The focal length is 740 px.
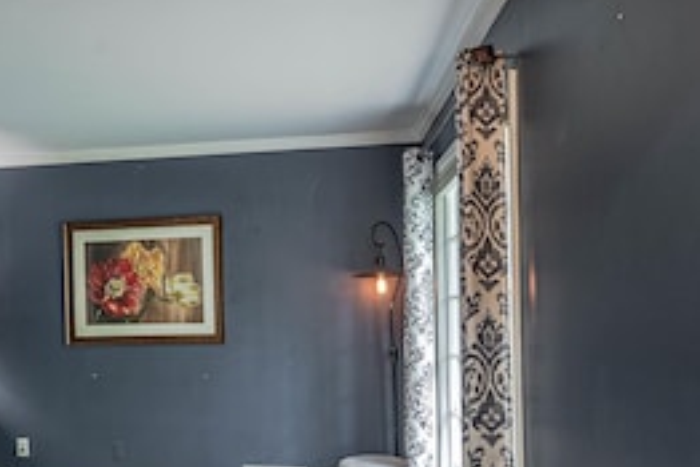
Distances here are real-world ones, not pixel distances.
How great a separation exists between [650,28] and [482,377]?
1.39 meters

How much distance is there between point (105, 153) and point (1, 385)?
72.7 inches

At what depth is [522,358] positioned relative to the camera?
2679mm

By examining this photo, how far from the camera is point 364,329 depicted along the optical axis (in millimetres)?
5025

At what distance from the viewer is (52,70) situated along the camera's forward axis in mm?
3344

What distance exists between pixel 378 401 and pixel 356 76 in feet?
7.11

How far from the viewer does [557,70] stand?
92.0 inches

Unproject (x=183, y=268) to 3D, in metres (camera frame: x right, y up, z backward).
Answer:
(-1.16, -0.24, -5.03)

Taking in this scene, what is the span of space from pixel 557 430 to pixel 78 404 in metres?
3.61

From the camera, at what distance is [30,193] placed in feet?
16.5

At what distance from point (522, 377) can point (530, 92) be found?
92 centimetres

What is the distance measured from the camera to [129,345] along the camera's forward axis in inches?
196

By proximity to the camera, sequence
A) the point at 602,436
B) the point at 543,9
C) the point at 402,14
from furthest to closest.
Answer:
the point at 402,14
the point at 543,9
the point at 602,436

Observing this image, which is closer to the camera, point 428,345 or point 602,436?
point 602,436

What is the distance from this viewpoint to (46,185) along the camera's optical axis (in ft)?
16.5

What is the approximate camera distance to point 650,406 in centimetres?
172

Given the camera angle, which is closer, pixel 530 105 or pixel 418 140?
pixel 530 105

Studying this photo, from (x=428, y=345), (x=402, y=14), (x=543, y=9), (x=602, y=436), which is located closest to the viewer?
(x=602, y=436)

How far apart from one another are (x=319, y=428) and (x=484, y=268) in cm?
255

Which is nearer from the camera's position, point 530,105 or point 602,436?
point 602,436

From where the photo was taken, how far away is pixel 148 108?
4.11 metres

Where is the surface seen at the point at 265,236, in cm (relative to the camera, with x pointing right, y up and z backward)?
(-59, -2, -507)

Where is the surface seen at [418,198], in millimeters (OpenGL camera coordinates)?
(348, 189, -4666)
